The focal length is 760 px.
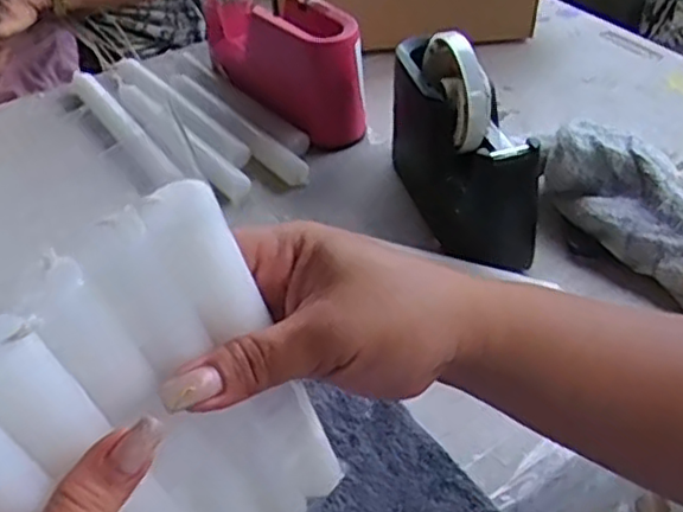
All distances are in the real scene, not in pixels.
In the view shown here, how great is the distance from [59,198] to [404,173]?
0.887 feet

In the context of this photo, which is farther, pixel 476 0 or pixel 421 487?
pixel 476 0

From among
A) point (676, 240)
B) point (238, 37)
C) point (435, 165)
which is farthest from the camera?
point (238, 37)

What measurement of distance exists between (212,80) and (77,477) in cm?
54.0

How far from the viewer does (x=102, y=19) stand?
1.242m

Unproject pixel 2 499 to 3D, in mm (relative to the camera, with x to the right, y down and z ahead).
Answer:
(-95, 69, 229)

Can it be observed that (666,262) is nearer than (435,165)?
Yes

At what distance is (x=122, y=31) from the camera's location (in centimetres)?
124.6

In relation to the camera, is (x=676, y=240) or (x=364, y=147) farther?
(x=364, y=147)

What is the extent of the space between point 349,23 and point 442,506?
396 millimetres

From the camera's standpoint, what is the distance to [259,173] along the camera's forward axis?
63.7 cm

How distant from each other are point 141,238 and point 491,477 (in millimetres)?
264

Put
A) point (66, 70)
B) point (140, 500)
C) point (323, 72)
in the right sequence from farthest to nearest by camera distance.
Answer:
1. point (66, 70)
2. point (323, 72)
3. point (140, 500)

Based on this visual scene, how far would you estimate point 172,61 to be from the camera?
0.757 metres

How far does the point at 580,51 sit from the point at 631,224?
1.047ft

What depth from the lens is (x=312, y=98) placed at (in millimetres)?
636

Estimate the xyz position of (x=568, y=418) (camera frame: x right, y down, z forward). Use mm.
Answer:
(93, 67, 306)

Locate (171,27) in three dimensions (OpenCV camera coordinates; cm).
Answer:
(-27.3, -37.1, 126.6)

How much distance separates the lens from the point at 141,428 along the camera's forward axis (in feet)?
0.794

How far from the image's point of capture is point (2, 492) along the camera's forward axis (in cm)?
22.8

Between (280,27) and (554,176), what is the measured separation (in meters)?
0.253

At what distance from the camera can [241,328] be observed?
279mm

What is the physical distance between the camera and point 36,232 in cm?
59.5
